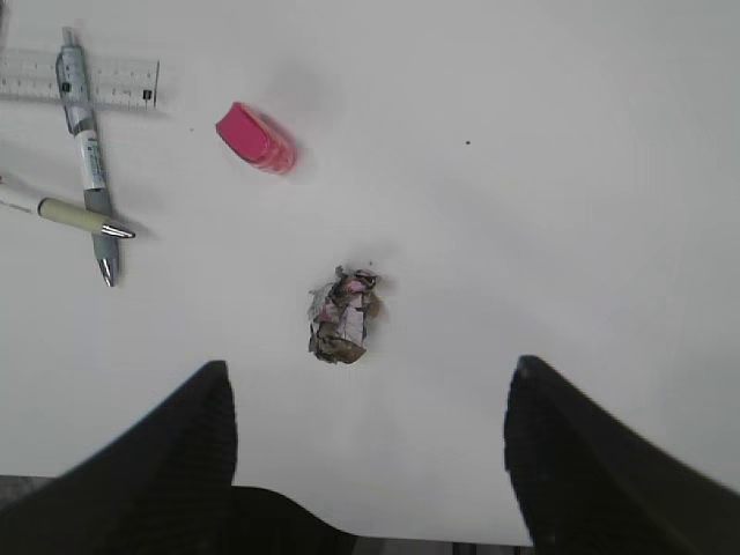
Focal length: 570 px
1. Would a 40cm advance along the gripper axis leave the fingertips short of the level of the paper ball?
No
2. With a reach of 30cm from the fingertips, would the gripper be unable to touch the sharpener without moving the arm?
No
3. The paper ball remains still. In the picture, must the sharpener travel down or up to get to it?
Down
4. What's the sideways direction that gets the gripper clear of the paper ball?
Right
